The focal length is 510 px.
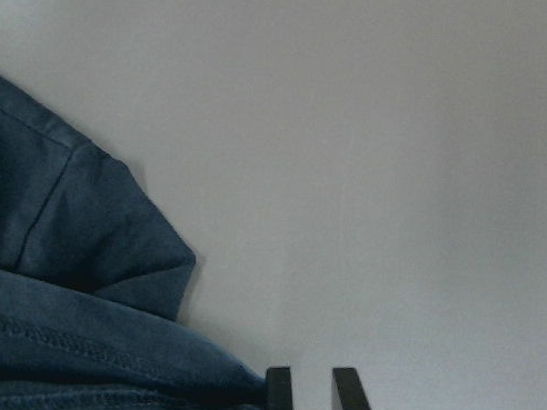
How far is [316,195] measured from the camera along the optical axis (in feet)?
0.785

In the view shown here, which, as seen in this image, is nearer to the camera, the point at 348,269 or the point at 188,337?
the point at 188,337

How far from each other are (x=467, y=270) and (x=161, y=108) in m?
0.163

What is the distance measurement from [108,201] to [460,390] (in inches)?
6.85

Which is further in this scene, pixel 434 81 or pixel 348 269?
pixel 434 81

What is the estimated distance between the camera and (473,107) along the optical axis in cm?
27.2

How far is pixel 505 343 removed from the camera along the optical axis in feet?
0.791

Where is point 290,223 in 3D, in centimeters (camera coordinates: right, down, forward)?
(0.8, 0.9, 23.3)

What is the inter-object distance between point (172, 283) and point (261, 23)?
5.20 inches

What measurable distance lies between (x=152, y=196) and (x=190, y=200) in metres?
0.016

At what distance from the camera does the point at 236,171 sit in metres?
0.232

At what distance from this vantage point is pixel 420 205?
0.251 meters

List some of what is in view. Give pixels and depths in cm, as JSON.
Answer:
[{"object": "shirt", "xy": [38, 312], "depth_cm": 18.8}]

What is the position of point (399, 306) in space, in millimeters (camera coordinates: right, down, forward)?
(58, 46, 235)

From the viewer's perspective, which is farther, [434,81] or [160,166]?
[434,81]

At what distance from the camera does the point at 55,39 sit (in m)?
0.222

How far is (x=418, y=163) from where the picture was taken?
10.11 inches

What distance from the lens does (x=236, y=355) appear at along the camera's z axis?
0.211 meters
